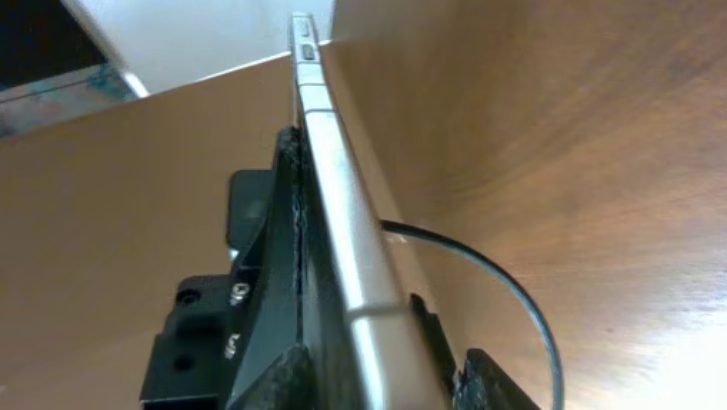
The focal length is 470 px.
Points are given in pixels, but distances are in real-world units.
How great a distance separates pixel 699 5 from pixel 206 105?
0.83 m

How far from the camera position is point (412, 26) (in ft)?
1.78

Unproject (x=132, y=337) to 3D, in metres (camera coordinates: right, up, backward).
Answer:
(-0.395, -0.228, -0.819)

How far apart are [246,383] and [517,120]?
35.0cm

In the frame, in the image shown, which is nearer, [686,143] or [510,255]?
[686,143]

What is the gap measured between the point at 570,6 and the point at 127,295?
0.82 meters

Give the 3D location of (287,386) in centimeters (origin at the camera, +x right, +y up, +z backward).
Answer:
(-1.2, -2.9, -7.5)

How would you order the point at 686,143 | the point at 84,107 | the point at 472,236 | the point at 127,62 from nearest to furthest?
the point at 686,143 → the point at 472,236 → the point at 127,62 → the point at 84,107

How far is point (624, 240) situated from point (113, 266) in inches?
32.04

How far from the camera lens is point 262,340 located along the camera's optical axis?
0.12 meters

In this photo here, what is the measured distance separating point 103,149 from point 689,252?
912mm

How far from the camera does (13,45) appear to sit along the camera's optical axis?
0.81m

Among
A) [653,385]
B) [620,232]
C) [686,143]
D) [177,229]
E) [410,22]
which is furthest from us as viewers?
[177,229]

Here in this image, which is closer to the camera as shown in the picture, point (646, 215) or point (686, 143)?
point (686, 143)

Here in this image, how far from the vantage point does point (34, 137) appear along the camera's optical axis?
2.845ft

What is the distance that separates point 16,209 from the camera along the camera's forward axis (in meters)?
0.84

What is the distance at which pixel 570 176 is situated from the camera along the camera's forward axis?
14.14 inches

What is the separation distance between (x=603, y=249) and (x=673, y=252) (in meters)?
0.07

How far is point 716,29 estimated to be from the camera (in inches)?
8.44

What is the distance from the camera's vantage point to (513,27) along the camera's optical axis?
0.36 metres

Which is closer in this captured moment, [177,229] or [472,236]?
[472,236]

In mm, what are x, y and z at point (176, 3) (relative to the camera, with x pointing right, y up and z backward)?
(-270, 292, -681)

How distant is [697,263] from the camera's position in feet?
0.89
